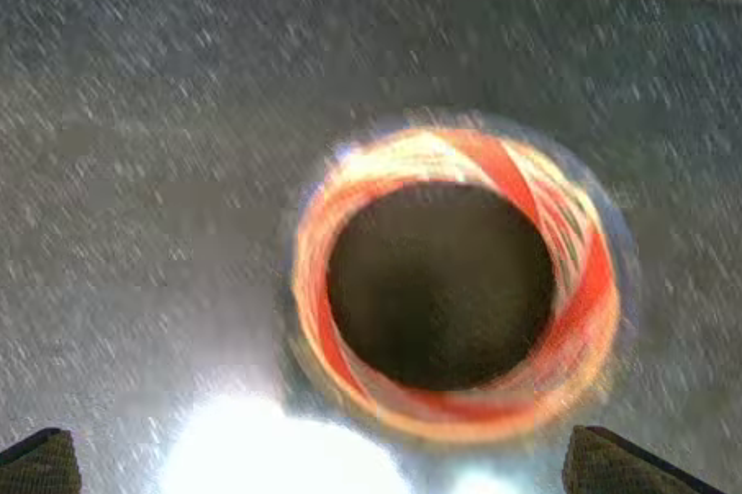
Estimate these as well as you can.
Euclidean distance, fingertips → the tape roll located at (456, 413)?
approx. 5.5 centimeters

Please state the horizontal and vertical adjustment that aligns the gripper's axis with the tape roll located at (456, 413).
3.5 centimeters to the right / 2.6 centimeters down

